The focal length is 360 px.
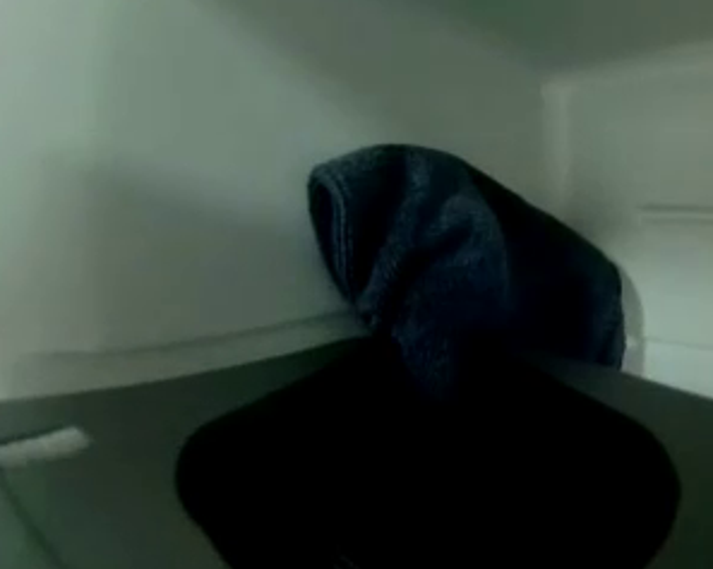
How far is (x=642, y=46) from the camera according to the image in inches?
3.61

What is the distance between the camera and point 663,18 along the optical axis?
0.070m

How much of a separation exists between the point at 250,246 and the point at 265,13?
0.057 m

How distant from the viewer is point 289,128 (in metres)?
0.085

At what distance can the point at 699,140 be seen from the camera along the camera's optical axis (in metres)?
0.093

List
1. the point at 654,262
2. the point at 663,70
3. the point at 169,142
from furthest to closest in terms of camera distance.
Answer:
the point at 654,262 > the point at 663,70 > the point at 169,142

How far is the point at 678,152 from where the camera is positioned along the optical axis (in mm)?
101

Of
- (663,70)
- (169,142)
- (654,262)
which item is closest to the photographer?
(169,142)

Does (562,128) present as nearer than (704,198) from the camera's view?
No

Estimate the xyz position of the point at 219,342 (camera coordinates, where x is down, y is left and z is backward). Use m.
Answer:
(0.015, 0.033, -0.092)

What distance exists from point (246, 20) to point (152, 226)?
0.170 ft

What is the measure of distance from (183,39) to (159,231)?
1.67 inches

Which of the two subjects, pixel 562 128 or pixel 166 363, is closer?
pixel 166 363

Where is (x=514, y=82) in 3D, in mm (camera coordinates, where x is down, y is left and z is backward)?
(-81, -64, -122)

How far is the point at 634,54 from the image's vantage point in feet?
0.319

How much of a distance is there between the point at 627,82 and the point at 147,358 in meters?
0.189

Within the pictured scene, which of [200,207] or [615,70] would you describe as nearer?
[200,207]

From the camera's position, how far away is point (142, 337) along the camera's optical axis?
8.2cm

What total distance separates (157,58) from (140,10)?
0.011 m

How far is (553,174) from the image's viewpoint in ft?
0.481

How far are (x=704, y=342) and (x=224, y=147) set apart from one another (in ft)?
0.601

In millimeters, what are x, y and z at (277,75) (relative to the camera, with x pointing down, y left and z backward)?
(-49, 22, -79)

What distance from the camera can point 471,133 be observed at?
117mm
